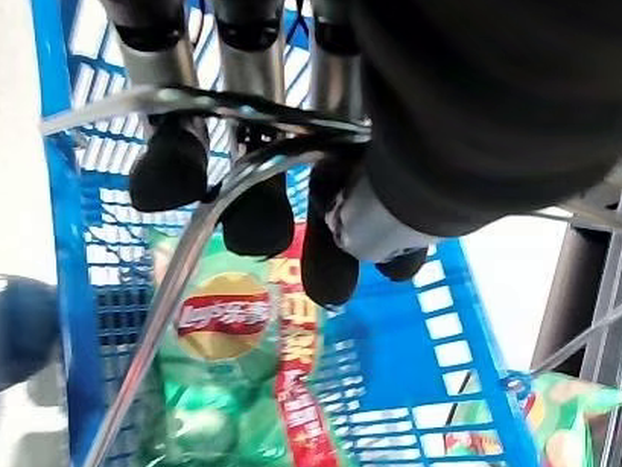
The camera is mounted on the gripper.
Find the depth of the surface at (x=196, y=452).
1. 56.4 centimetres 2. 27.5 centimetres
2. 27.5 centimetres
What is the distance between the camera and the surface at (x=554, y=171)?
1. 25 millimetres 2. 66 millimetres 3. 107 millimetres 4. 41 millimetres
2. 66 millimetres
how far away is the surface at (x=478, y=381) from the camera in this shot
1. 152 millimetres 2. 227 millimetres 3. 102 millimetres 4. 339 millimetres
4. 339 millimetres
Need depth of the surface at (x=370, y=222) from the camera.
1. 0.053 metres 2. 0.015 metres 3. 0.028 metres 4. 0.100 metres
4. 0.100 metres
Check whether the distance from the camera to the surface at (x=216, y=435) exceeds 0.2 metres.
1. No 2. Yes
2. Yes
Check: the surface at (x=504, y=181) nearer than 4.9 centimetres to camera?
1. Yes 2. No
2. No
